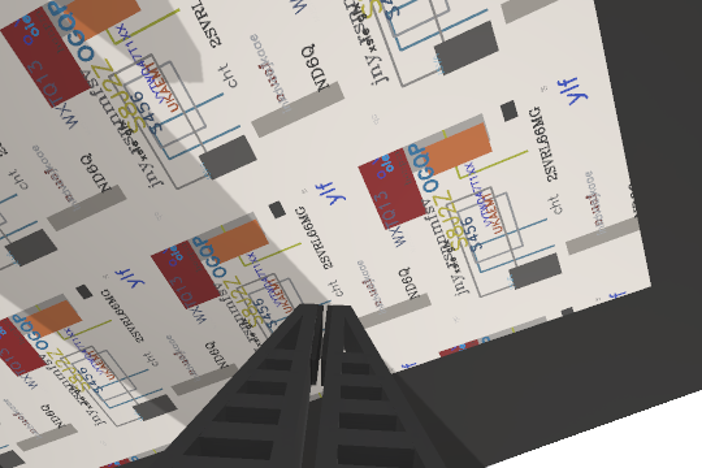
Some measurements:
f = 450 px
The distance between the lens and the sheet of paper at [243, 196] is 16.0 centimeters.
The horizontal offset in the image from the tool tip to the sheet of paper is 3.2 centimeters to the left.
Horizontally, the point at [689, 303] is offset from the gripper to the right.
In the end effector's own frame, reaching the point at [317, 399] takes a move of 0.7 centimeters to the left, 7.8 centimeters down and 4.9 centimeters forward.
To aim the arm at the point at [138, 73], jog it 6.3 centimeters to the left and 5.7 centimeters up.
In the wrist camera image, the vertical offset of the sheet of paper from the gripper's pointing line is 1.5 centimeters up.
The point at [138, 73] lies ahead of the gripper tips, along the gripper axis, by 5.0 centimeters.
